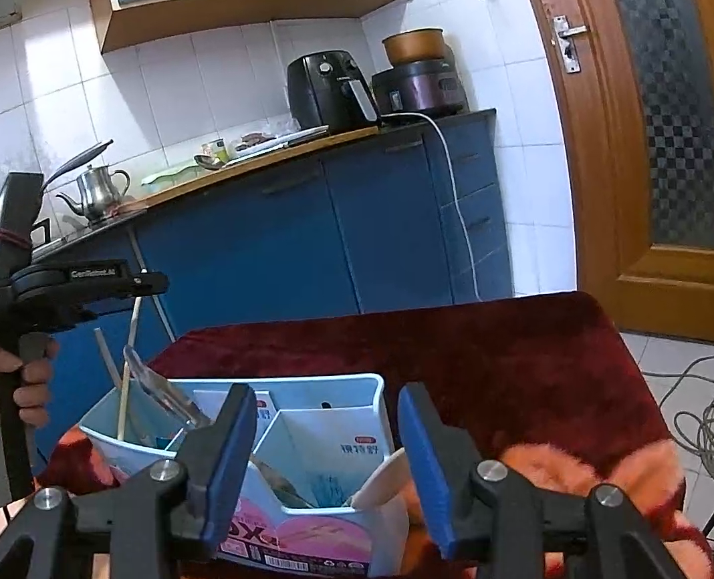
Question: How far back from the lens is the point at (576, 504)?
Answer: It's 2.9 inches away.

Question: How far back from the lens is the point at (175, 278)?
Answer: It's 29.6 inches away.

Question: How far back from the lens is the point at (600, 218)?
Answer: It's 44.6 inches away.

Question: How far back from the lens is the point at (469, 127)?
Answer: It's 50.5 inches away.

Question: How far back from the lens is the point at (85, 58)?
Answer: It's 35.7 inches away.

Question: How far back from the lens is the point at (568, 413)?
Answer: It's 10.6 inches away.

